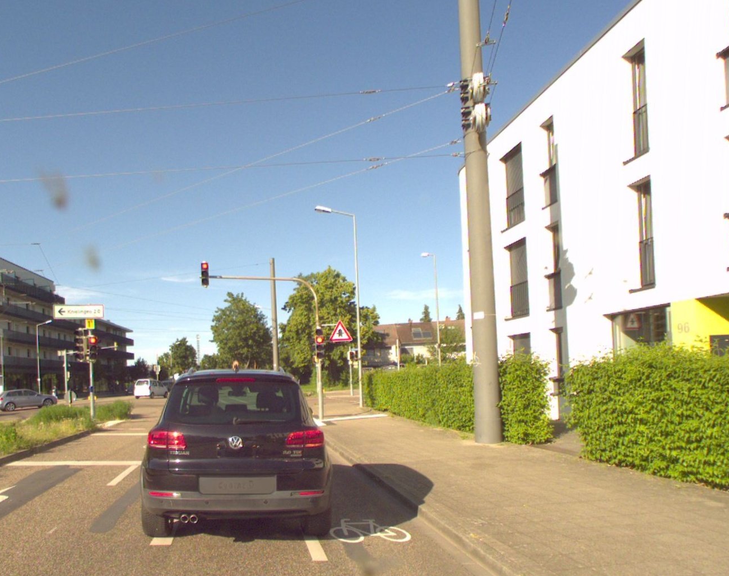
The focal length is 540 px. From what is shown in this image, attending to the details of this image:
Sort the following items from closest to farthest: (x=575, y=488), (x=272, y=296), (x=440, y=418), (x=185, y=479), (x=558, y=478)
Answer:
(x=185, y=479), (x=575, y=488), (x=558, y=478), (x=440, y=418), (x=272, y=296)

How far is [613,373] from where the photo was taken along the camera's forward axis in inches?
332

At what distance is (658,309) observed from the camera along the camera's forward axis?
15.4m

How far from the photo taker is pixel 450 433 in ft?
42.7

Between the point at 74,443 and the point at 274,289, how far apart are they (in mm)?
40229

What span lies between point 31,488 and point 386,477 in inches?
200

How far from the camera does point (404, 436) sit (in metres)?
12.6

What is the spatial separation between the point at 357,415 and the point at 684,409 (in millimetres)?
13613

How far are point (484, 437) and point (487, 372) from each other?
1254mm

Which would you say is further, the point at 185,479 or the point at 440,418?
the point at 440,418

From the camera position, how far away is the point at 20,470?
26.0 feet

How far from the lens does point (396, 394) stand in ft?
61.1

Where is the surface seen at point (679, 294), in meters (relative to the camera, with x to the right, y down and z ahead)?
(5.94, 0.26, 12.55)

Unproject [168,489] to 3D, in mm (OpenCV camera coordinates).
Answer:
(-1731, 1740, 4387)

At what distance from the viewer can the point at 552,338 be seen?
16.8 metres

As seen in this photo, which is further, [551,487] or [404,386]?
[404,386]

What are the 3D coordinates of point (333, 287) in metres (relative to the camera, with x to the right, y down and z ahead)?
(-3.34, 0.02, 51.47)

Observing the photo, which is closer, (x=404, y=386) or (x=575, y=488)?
(x=575, y=488)

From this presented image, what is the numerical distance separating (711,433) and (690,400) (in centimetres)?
41

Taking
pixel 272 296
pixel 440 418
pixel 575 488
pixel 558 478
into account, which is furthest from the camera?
pixel 272 296

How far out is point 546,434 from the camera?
1110cm

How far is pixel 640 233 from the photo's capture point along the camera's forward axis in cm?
1399

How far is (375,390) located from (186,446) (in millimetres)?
17285
